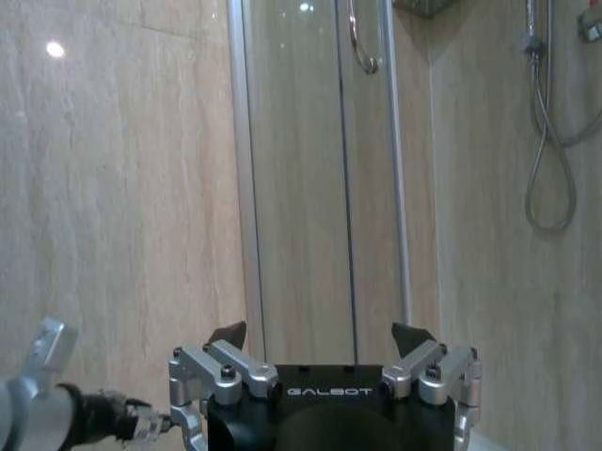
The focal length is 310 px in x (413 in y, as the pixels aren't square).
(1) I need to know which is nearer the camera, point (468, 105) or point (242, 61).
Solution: point (242, 61)
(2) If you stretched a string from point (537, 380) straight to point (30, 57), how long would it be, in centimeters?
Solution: 143.6 cm
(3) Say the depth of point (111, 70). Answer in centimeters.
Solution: 65.0 cm
